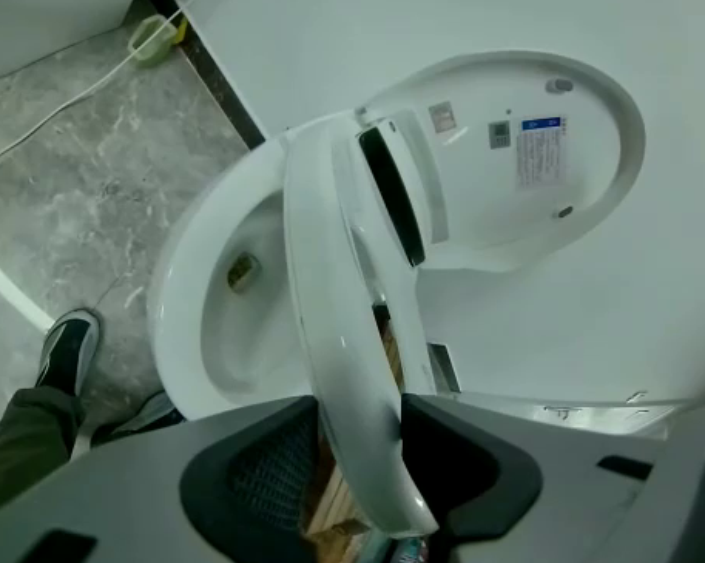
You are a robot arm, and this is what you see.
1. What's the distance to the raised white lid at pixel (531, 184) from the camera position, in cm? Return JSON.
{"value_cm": 38.9}
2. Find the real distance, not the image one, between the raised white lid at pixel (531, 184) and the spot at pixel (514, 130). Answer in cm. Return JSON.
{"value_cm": 12.1}
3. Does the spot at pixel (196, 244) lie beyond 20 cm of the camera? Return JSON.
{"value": true}
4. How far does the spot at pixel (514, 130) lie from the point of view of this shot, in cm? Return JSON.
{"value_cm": 33.0}
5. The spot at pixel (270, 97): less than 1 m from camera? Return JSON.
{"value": true}
